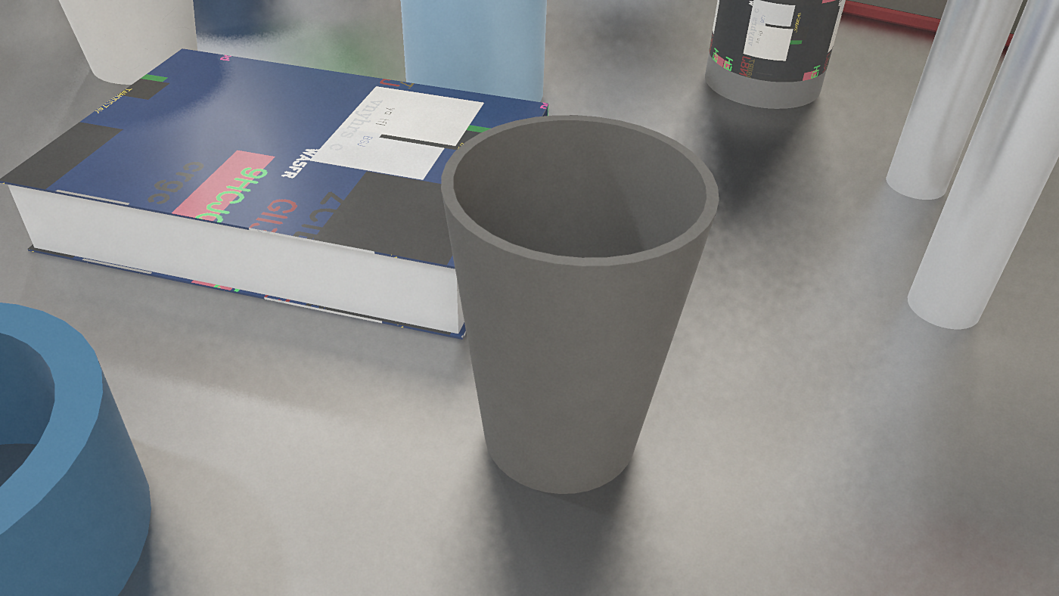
Q: Depth of the book at (267,185) from the viewer? (in centimeters) A rough figure will do. Number only.
A: 32
Q: How far does the cup at (569,315) lie from the point of view of this shot? (in centimeters) A rough figure will do. Number only.
A: 20
Q: From where the camera stands, is the spot at (382,152) or the spot at (722,4) closer?
A: spot at (382,152)
Q: What's the z-distance of the spot at (206,246) from the camera? (in centimeters) A rough figure will do. Number only.
A: 31
